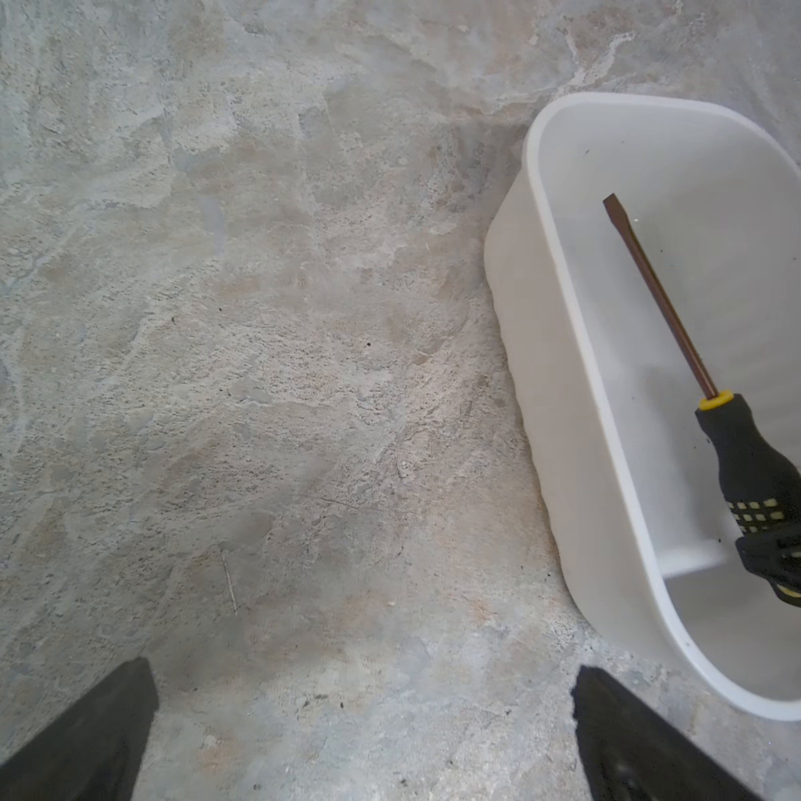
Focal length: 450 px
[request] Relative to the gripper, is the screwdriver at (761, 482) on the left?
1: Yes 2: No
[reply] 2
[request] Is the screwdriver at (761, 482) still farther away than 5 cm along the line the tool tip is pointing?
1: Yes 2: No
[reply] 1
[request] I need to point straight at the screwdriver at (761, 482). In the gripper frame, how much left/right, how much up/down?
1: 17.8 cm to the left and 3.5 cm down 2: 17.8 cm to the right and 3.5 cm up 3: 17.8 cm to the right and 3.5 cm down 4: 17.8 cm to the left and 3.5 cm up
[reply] 3
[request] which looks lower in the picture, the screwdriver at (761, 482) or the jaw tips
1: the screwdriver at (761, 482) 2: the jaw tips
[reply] 2
